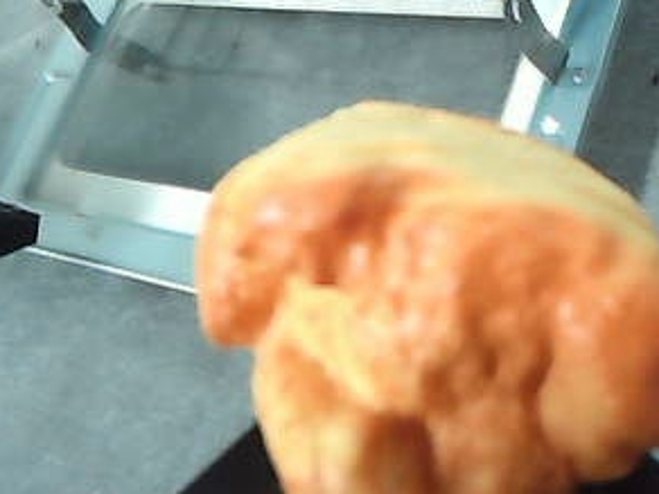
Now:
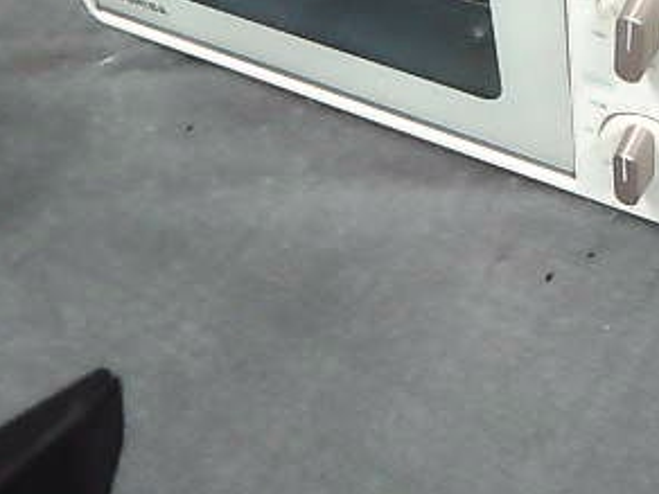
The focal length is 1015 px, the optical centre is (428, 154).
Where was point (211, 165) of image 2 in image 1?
[266, 79]
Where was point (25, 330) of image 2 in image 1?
[131, 303]
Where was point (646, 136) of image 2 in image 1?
out of view
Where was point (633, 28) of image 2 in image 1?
out of view
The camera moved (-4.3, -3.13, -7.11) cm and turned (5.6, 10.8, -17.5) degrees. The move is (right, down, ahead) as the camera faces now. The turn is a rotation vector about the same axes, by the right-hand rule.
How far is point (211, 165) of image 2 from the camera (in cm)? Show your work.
In image 1: (266, 79)
Lens distortion: small
Without the rotation = (266, 79) rotated by (-5.6, -10.8, 17.5) degrees = (82, 99)
Disparity in x = 82 - 211 = -129 px
Pixels from centre = 82 - 428 = -346 px
Depth = (focal length · move right - pixels from centre · move ahead) / disparity = (1015 · (-4.3) - (-346) · (-7.11)) / (-129) = (-4364.5 - 2460.06) / (-129) = -6824.56 / (-129) = 52.9 cm
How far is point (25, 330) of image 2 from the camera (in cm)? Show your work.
In image 1: (131, 303)
Lens distortion: small
Without the rotation = (131, 303) rotated by (-5.6, -10.8, 17.5) degrees = (-147, 284)
Disparity in x = -147 - 25 = -172 px
Pixels from centre = -147 - 428 = -575 px
Depth = (focal length · move right - pixels from centre · move ahead) / disparity = (1015 · (-4.3) - (-575) · (-7.11)) / (-172) = (-4364.5 - 4088.25) / (-172) = -8452.75 / (-172) = 49.1 cm
